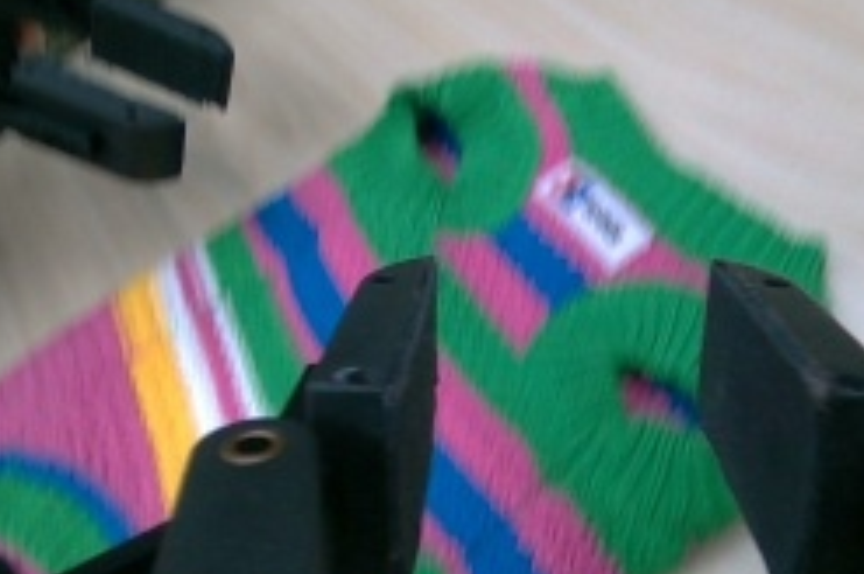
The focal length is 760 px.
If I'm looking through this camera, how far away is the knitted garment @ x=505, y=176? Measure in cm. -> 22 cm
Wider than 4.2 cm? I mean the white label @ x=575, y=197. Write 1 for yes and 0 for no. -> 0
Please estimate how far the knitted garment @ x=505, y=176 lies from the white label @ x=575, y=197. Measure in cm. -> 2 cm
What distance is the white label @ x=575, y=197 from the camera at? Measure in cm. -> 21 cm
